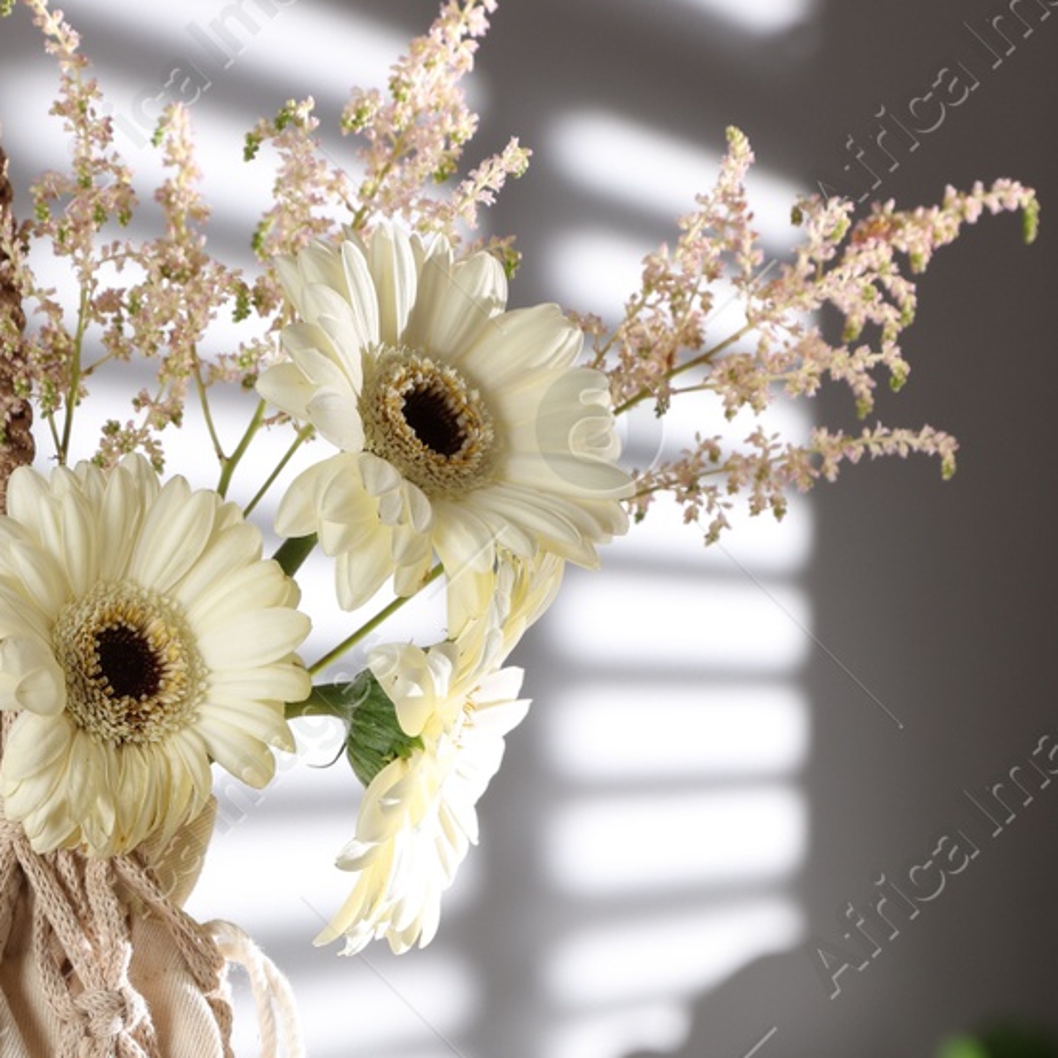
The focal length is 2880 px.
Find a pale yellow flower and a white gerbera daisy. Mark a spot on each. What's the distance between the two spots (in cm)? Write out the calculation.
Pale yellow flower: at (125, 649), depth ~ 67.2 cm
White gerbera daisy: at (436, 757), depth ~ 71.3 cm
Difference in the image plane ~ 7.9 cm
Depth difference = 71.3 - 67.2 = 4.1 cm
Distance = sqrt(difference in the image plane**2 + depth difference**2) = sqrt(7.9**2 + 4.1**2) = 8.9 cm
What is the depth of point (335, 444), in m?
0.658
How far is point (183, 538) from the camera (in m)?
0.670
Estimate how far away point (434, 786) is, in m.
0.714
